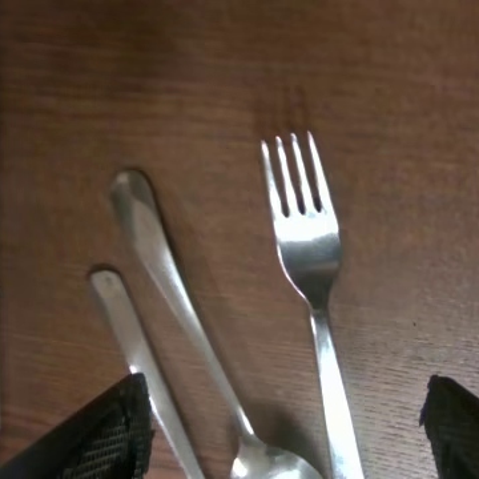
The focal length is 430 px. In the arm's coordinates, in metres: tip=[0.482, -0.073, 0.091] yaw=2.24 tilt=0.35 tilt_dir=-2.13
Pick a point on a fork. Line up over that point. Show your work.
Fork: pixel (306, 221)
Going straight down, the gripper lands at: (313, 297)
Gap right in the image ≈ -0.003 m
Gap up in the image ≈ 0.033 m
Image right, in the arm's axes = (cos(yaw), sin(yaw)) = (cos(2.24), sin(2.24)) = (-0.620, 0.784)
Image up, in the arm's axes = (-sin(yaw), cos(yaw)) = (-0.784, -0.620)
Move = gap right * image right + gap up * image up = -0.003 * (-0.620, 0.784) + 0.033 * (-0.784, -0.620) = (-0.024, -0.023) m
Goal = tip + move = (0.482, -0.073) + (-0.024, -0.023) = (0.458, -0.096) m
Length of the move = sqrt((-0.024)^2 + (-0.023)^2) = 0.033 m
Lined up to begin with (within 0.02 m)? 0.033 >= 0.02, so no
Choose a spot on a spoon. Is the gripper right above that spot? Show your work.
Spoon: pixel (135, 217)
Going straight down, the gripper lands at: (313, 297)
Gap right in the image ≈ -0.079 m
Gap up in the image ≈ 0.034 m
Image right, in the arm's axes = (cos(yaw), sin(yaw)) = (cos(2.24), sin(2.24)) = (-0.620, 0.784)
Image up, in the arm's axes = (-sin(yaw), cos(yaw)) = (-0.784, -0.620)
Move = gap right * image right + gap up * image up = -0.079 * (-0.620, 0.784) + 0.034 * (-0.784, -0.620) = (0.022, -0.083) m
Goal = tip + move = (0.482, -0.073) + (0.022, -0.083) = (0.504, -0.156) m
Length of the move = sqrt(0.022^2 + (-0.083)^2) = 0.086 m
Lined up (within 0.02 m)? 0.086 >= 0.02, so no
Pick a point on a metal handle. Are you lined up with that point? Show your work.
Metal handle: pixel (108, 286)
Going straight down, the gripper lands at: (313, 297)
Gap right in the image ≈ -0.094 m
Gap up in the image ≈ 0.003 m
Image right, in the arm's axes = (cos(yaw), sin(yaw)) = (cos(2.24), sin(2.24)) = (-0.620, 0.784)
Image up, in the arm's axes = (-sin(yaw), cos(yaw)) = (-0.784, -0.620)
Move = gap right * image right + gap up * image up = -0.094 * (-0.620, 0.784) + 0.003 * (-0.784, -0.620) = (0.056, -0.076) m
Goal = tip + move = (0.482, -0.073) + (0.056, -0.076) = (0.538, -0.149) m
Length of the move = sqrt(0.056^2 + (-0.076)^2) = 0.094 m
Lined up (within 0.02 m)? 0.094 >= 0.02, so no
